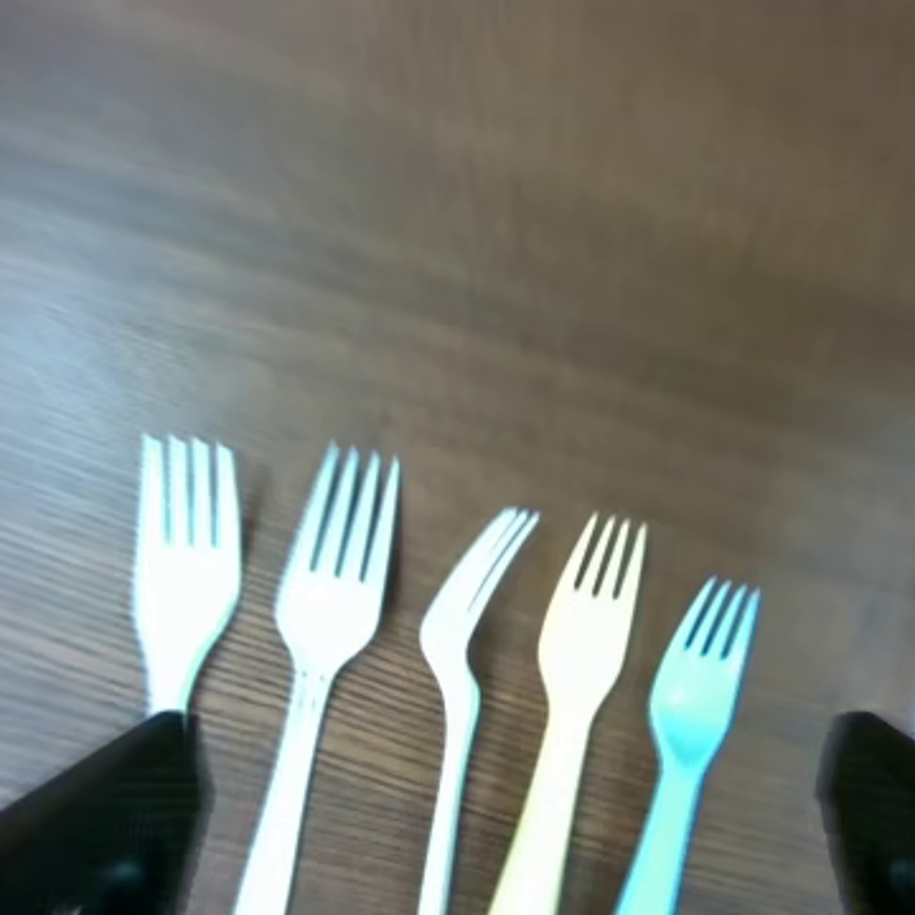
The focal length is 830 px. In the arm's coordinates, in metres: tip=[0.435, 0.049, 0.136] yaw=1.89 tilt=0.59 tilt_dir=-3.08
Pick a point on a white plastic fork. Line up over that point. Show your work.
White plastic fork: pixel (466, 588)
Spot straight below the gripper: (434, 633)
Gap right in the image: about 0.009 m
Gap up in the image: about 0.013 m
Image right, in the arm's axes = (cos(yaw), sin(yaw)) = (cos(1.89), sin(1.89)) = (-0.314, 0.949)
Image up, in the arm's axes = (-sin(yaw), cos(yaw)) = (-0.949, -0.314)
Move = gap right * image right + gap up * image up = 0.009 * (-0.314, 0.949) + 0.013 * (-0.949, -0.314) = (-0.015, 0.004) m
Goal = tip + move = (0.435, 0.049) + (-0.015, 0.004) = (0.420, 0.053) m
Distance to move = sqrt((-0.015)^2 + 0.004^2) = 0.016 m
Lined up already (within 0.02 m)? 0.016 < 0.02, so yes
